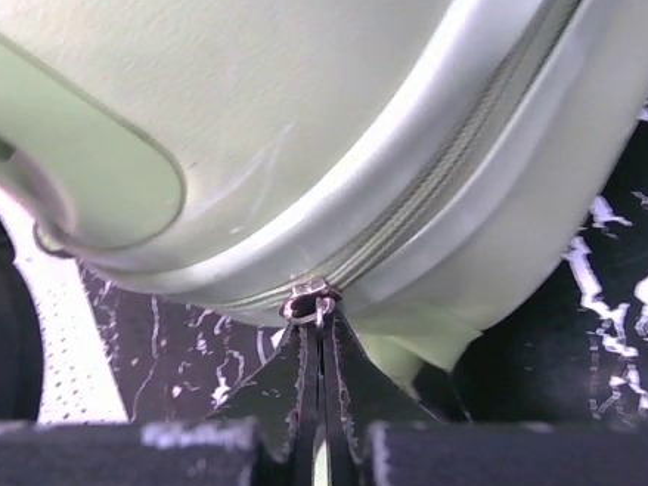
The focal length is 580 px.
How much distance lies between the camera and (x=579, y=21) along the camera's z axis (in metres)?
0.13

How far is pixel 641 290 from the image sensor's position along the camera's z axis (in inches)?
8.01

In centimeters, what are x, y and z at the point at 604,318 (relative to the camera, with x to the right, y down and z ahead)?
(10.2, 2.7, 20.8)

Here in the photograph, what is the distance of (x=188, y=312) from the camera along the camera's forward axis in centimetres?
34.9

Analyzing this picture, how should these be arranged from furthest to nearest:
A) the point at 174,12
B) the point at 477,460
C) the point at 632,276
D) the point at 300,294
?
the point at 632,276
the point at 300,294
the point at 174,12
the point at 477,460

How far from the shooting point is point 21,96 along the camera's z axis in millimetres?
93

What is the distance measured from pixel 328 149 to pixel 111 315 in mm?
322

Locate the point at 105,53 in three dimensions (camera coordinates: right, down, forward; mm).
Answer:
(-36, -31, 94)

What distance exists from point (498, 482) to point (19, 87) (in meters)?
0.09

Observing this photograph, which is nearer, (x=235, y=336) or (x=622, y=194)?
(x=622, y=194)

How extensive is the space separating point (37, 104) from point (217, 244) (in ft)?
0.14

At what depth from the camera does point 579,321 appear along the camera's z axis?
21.3cm

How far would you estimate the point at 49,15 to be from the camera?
0.09 metres

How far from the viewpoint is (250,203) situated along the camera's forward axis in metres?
0.12

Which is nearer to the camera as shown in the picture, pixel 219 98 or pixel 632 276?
pixel 219 98

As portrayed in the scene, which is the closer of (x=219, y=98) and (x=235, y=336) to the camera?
(x=219, y=98)

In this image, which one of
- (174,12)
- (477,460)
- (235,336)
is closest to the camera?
(477,460)

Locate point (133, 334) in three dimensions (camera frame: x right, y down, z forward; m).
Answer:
(-0.123, 0.059, 0.372)

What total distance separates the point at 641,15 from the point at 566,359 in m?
0.12

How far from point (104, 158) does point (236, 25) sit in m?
0.03

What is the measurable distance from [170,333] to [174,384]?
3.4cm

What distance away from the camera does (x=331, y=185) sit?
118 millimetres

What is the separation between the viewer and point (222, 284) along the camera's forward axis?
128mm
